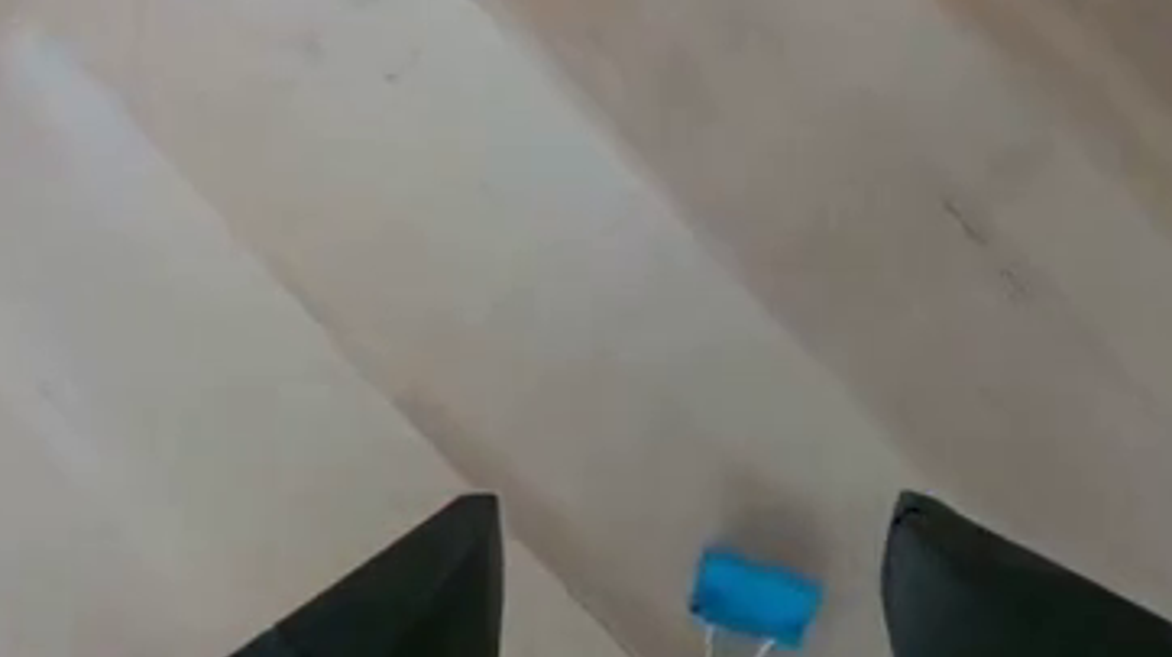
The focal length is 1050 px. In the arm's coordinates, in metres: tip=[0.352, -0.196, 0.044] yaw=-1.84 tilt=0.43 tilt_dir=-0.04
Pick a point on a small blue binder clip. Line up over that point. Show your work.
Small blue binder clip: pixel (752, 610)
Spot straight below the gripper: (699, 514)
Offset right in the picture ≈ 0.007 m
Offset up in the picture ≈ -0.011 m
Picture right, in the arm's axes = (cos(yaw), sin(yaw)) = (cos(-1.84), sin(-1.84)) = (-0.266, -0.964)
Picture up, in the arm's axes = (-sin(yaw), cos(yaw)) = (0.964, -0.266)
Move = offset right × picture right + offset up × picture up = 0.007 × (-0.266, -0.964) + (-0.011) × (0.964, -0.266) = (-0.012, -0.004) m
Goal = tip + move = (0.352, -0.196) + (-0.012, -0.004) = (0.340, -0.200) m
Distance to move = √((-0.012)² + (-0.004)²) = 0.013 m
Already lined up (within 0.02 m)? 0.013 < 0.02, so yes
